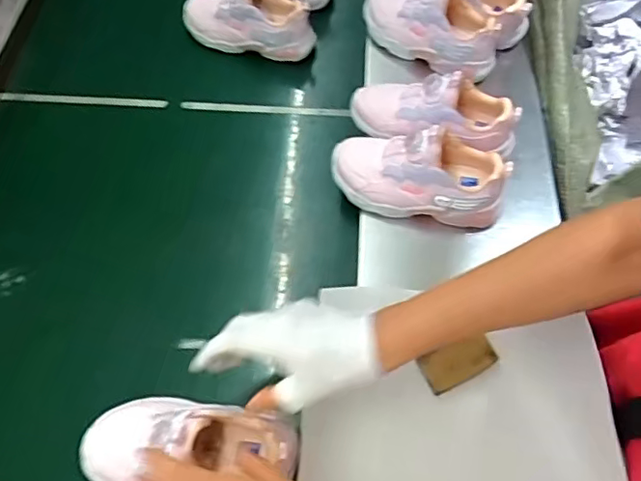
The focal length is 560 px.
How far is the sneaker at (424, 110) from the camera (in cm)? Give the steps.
Edge pixels: (353, 94), (519, 120)
Physical size across the view ≈ 20.2 cm
Apparent size = √((519 − 353)² + (120 − 94)²) = 168 px
Distance = focal length × physical size / apparent size = 560 × 20.2 / 168 = 67.3 cm
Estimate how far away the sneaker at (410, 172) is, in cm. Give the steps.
Edge pixels: (331, 158), (506, 183)
Physical size across the view ≈ 20.2 cm
Apparent size = √((506 − 331)² + (183 − 158)²) = 177 px
Distance = focal length × physical size / apparent size = 560 × 20.2 / 177 = 63.9 cm
